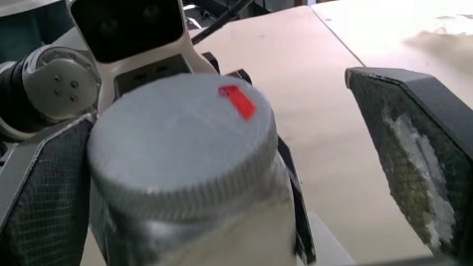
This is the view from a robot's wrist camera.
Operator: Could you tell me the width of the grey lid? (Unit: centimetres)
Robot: Around 4.3 centimetres, I'd say.
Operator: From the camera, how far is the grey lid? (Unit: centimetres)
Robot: Estimated at 8.8 centimetres.
